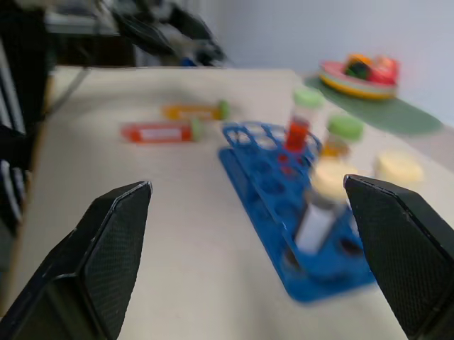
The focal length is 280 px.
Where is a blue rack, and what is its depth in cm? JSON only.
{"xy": [268, 176], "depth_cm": 30.4}
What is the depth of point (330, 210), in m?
0.202
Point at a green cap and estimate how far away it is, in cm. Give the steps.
Position in the image: (345, 127)
Edge pixels: (328, 120), (362, 133)
Size in pixels = √((362 − 328)² + (133 − 120)²) = 36 px
Real size ≈ 3.3 cm
Distance from the camera = focal length × real size ÷ size in pixels = 280 × 3.3 ÷ 36 = 25.7 cm
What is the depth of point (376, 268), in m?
0.081
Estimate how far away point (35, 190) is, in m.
0.308
